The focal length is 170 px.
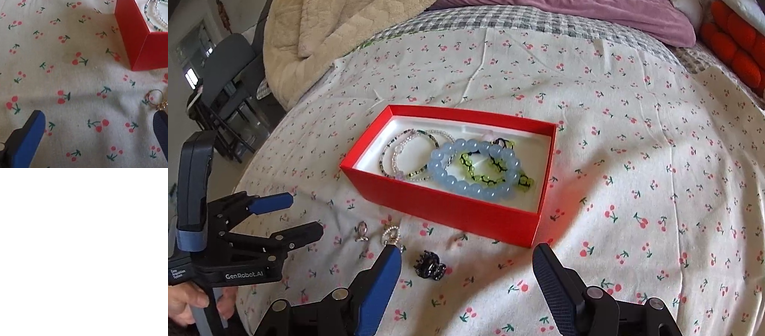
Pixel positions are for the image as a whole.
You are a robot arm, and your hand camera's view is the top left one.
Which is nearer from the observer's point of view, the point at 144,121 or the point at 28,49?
the point at 144,121

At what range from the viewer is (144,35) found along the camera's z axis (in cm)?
12.5

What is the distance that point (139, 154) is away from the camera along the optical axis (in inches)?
5.32

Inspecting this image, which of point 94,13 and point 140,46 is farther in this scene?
point 94,13

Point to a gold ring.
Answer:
[155, 97]

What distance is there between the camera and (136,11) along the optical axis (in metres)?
0.133

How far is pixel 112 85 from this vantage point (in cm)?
15.1

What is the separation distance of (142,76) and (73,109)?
78mm

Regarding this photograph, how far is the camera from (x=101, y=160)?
0.132 metres

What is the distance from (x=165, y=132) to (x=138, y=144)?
0.056 m

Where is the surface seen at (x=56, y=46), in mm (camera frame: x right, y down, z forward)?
(-30, -39, 172)

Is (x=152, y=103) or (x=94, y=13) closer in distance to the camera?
(x=152, y=103)

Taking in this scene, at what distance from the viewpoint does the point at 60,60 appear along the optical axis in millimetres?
166

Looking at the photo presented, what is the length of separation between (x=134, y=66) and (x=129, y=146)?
0.252 ft

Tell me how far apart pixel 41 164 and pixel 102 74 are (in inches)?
3.93

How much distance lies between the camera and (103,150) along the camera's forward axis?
136mm

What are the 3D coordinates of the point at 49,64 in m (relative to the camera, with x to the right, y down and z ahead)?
(-0.034, -0.019, 0.165)

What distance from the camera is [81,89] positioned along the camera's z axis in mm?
149
